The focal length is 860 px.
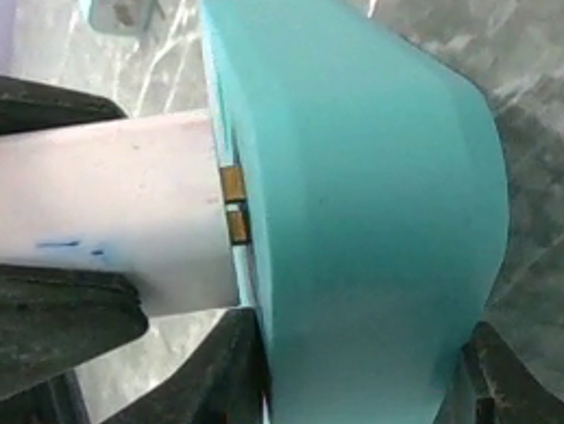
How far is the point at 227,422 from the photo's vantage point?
0.345 feet

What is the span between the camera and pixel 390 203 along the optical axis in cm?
10.1

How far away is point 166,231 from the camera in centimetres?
12.2

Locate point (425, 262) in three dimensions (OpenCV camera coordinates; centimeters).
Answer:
(1.8, 0.6, 10.4)

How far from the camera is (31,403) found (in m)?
0.559

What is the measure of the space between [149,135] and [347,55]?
0.031m

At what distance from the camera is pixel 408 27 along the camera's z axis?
0.217 m

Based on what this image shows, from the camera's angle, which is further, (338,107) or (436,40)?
(436,40)

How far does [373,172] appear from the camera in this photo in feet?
0.331

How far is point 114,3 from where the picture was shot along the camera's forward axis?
15.52 inches

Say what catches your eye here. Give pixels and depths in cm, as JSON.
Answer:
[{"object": "socket", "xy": [351, 205], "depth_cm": 10.1}]

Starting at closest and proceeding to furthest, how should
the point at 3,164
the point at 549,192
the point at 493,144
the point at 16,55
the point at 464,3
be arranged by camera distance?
the point at 493,144, the point at 3,164, the point at 549,192, the point at 464,3, the point at 16,55

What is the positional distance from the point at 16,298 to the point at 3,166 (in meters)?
0.021

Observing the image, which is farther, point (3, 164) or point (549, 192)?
point (549, 192)

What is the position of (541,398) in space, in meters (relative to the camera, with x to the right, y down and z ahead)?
(0.031, 0.023, 0.100)

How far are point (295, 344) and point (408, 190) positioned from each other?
2.9 cm

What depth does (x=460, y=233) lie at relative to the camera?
10.3 centimetres
